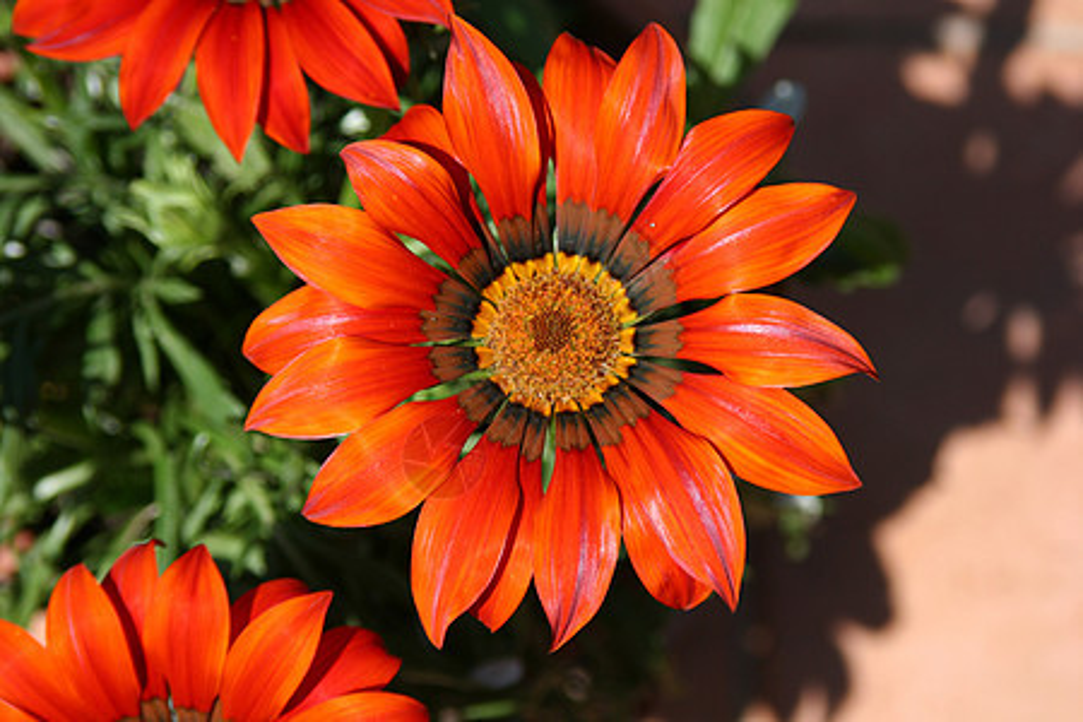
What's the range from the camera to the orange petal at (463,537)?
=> 20.0 cm
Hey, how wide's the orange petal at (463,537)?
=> 1.1 cm
